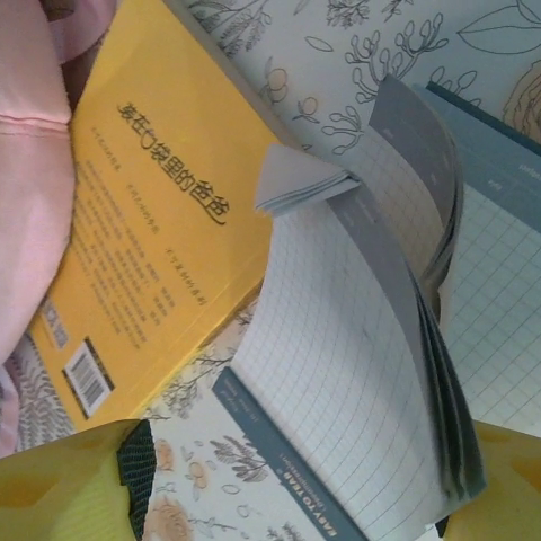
With respect to the fingertips, the grid page located at (540,321) shows up on the right side of the frame.
The side of the image the orange-yellow book located at (167,254) must move toward to reach the grid page located at (540,321) is the right.
Pushing the grid page located at (540,321) to the orange-yellow book located at (167,254) moves it, in depth from the camera, farther
